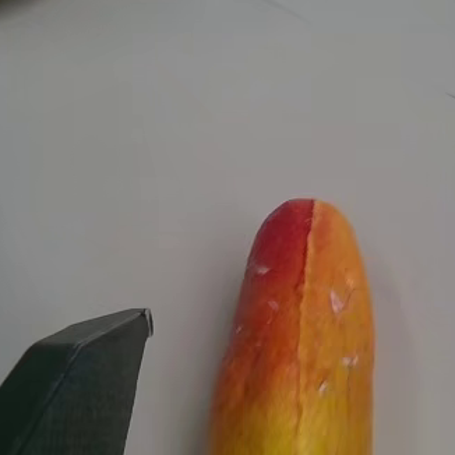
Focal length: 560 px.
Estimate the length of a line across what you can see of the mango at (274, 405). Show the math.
True size ≈ 4.2 cm
Opposite edges: (213, 404), (373, 409)
Apparent size = √((373 − 213)² + (409 − 404)²) = 160 px
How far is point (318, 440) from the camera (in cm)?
12.9
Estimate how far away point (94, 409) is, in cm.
7.6
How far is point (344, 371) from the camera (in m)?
0.14
